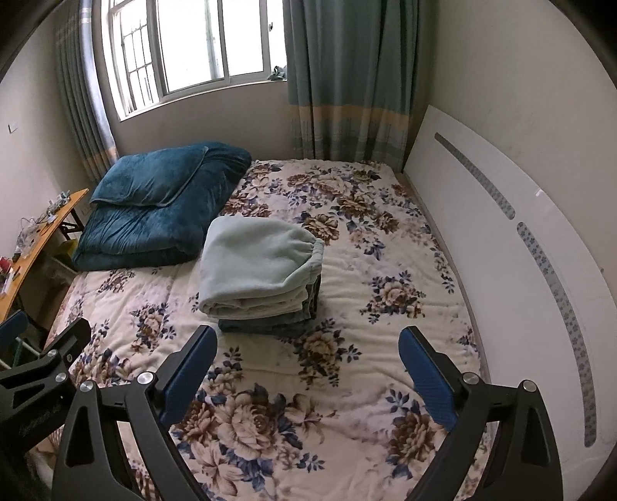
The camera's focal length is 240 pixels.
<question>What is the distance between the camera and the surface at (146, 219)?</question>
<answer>about 90.9 cm</answer>
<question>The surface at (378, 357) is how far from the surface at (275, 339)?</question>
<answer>about 33.1 cm</answer>
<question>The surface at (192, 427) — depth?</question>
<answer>about 49.7 cm</answer>
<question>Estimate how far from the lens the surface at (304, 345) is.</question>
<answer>about 69.1 cm</answer>
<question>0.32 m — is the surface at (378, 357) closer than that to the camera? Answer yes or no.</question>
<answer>no</answer>
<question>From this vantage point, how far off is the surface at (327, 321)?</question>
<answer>about 74.5 cm</answer>
